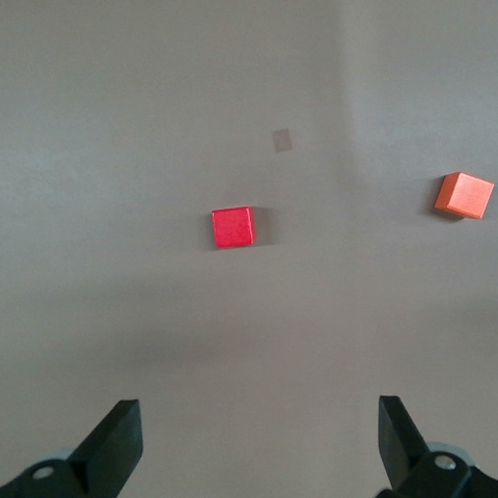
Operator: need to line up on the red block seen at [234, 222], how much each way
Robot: 5.9 cm to the left; 7.1 cm up
